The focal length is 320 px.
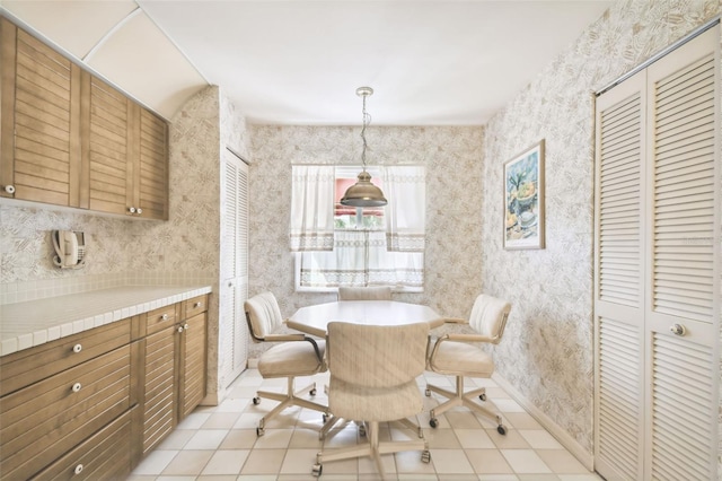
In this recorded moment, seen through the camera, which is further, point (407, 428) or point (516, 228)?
point (516, 228)

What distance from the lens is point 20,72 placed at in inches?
59.4

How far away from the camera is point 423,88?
108 inches

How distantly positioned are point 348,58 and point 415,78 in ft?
1.98

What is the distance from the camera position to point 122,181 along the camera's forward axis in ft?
7.21

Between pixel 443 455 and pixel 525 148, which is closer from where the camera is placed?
pixel 443 455

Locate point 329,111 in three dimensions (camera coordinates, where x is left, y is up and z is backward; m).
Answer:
(0.31, 1.30, -3.22)

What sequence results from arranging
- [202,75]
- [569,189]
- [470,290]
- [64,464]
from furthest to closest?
[470,290] > [202,75] > [569,189] > [64,464]

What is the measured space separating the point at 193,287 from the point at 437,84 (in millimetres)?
2619

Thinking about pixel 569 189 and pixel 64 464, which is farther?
pixel 569 189

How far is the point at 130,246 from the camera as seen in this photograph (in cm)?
267

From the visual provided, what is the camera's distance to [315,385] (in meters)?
2.77

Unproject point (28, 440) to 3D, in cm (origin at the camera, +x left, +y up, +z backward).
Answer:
(123, -74, -118)

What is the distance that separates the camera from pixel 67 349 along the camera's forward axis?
133cm

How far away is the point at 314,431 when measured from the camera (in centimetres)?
225

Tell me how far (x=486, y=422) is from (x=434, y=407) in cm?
40

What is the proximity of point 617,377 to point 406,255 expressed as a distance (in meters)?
2.18

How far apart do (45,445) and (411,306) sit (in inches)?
89.7

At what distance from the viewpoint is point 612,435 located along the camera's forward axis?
175 cm

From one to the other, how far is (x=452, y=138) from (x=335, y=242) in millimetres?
1781

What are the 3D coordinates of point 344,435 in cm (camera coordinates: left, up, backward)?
(11, -134, -219)

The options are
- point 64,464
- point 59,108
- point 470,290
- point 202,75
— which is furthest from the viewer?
point 470,290

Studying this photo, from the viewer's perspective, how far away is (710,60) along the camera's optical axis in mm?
1289
